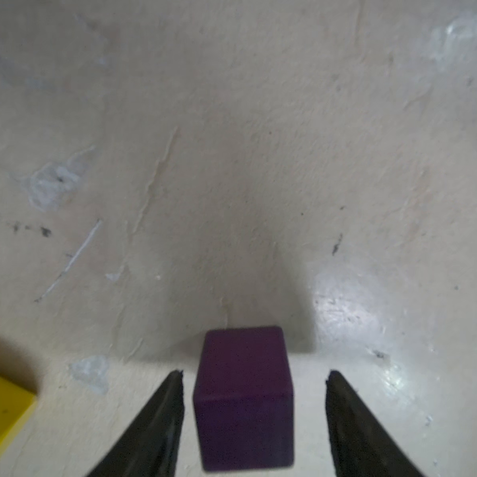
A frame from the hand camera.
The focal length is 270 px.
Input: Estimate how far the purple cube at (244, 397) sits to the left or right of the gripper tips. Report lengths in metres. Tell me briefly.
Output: 0.003 meters left, roughly.
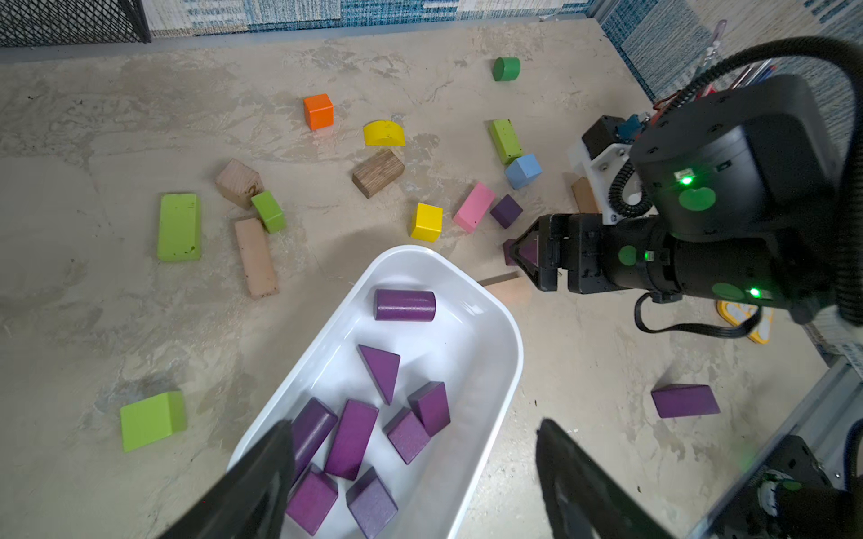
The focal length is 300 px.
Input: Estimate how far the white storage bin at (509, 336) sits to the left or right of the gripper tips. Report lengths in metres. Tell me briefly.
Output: 0.086 meters right, roughly.
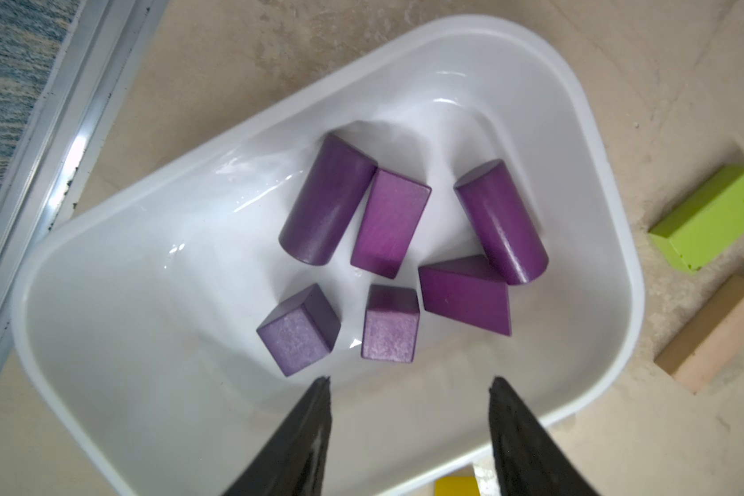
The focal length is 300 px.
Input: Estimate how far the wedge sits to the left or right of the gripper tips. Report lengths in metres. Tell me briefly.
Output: 0.028 meters right, roughly.
